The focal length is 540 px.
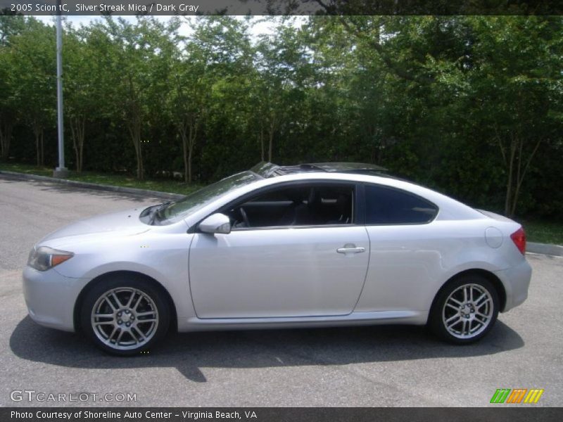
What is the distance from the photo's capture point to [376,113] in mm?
14023

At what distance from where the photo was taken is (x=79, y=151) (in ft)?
77.5

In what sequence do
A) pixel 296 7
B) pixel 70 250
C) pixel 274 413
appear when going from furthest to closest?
pixel 296 7 → pixel 70 250 → pixel 274 413

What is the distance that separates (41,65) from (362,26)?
12.8 metres

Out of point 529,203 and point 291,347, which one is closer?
point 291,347

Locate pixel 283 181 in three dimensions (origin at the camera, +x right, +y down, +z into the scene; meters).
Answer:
(0.02, -0.25, 4.66)

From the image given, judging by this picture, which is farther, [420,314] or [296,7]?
[296,7]

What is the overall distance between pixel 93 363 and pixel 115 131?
19.2 m

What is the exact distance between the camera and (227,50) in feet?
51.2

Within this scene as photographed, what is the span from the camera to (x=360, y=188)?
475cm

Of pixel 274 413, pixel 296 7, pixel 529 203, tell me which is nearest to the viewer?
pixel 274 413

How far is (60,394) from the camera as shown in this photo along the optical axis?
3.70 meters

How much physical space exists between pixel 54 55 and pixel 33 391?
771 inches

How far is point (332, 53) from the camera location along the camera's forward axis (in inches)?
584

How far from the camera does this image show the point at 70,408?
11.6 feet

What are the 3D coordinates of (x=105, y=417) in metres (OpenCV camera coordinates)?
(-1.13, 1.33, 3.47)

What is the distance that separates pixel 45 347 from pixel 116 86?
1488 cm

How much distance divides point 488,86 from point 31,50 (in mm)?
17722

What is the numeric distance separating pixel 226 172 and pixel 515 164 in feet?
30.5

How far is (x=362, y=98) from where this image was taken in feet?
46.4

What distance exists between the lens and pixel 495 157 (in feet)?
41.4

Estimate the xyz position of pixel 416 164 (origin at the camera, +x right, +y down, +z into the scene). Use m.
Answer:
(3.49, -1.21, 13.92)

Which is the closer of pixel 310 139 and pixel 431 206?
pixel 431 206
